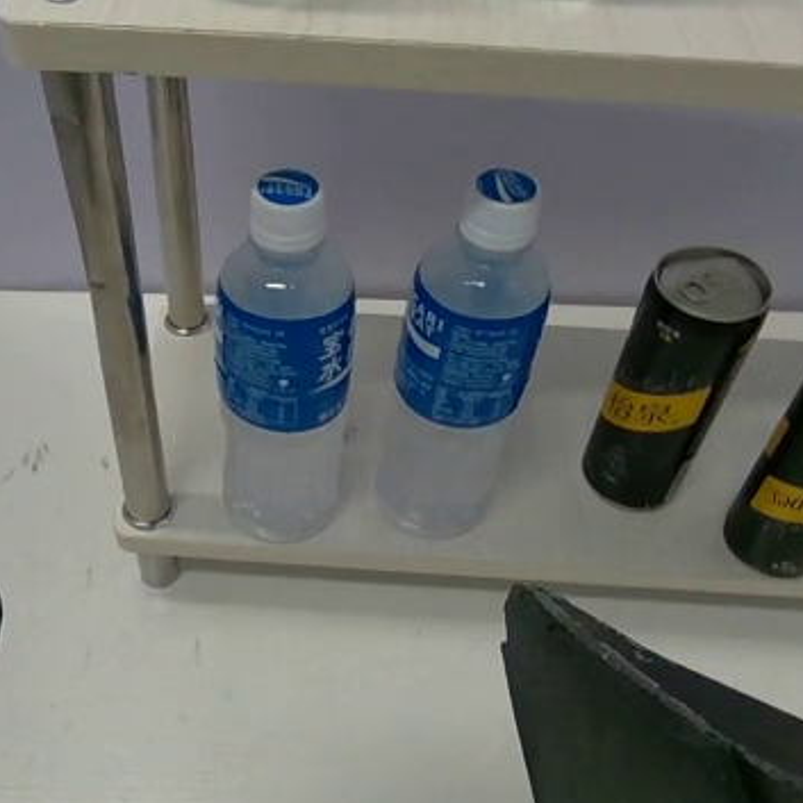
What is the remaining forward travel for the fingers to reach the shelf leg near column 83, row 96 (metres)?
0.222 m

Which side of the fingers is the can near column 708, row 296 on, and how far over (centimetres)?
right: 20.0 cm

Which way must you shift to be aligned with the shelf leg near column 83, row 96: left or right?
left

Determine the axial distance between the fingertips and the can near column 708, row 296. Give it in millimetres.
254 mm

